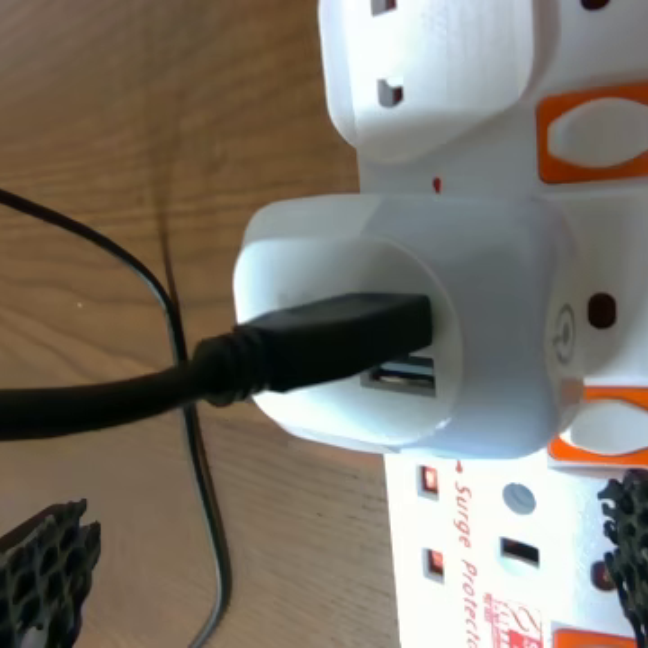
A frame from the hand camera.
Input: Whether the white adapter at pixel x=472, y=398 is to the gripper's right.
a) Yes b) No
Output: a
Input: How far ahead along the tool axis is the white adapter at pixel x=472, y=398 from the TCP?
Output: 5 mm.
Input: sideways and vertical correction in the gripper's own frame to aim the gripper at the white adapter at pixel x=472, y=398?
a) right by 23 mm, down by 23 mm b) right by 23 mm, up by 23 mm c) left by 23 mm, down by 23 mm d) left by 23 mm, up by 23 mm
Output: b
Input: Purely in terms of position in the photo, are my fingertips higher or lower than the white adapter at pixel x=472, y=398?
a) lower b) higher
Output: a
